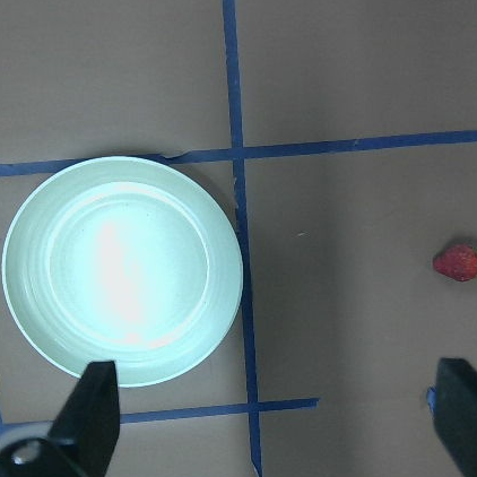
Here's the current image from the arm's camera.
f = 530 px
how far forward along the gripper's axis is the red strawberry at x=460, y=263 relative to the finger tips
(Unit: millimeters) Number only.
290

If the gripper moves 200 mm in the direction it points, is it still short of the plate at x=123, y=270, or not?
Yes.

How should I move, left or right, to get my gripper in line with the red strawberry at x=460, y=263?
right

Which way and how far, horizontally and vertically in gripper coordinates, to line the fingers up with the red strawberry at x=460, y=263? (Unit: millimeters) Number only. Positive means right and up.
171, -36

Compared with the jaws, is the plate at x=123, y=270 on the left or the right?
left

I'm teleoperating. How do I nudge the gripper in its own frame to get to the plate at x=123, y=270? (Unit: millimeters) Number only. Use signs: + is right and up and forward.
-116, -43, 290

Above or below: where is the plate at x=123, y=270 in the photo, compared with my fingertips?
Above.

